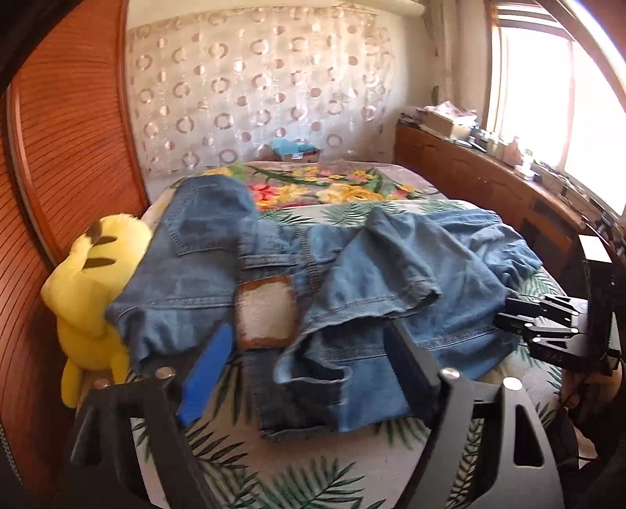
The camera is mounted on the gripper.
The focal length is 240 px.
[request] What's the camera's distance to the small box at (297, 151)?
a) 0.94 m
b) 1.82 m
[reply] b) 1.82 m
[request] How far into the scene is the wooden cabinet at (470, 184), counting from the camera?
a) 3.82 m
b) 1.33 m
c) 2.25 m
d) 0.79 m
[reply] b) 1.33 m
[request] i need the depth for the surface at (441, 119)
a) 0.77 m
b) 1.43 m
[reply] b) 1.43 m
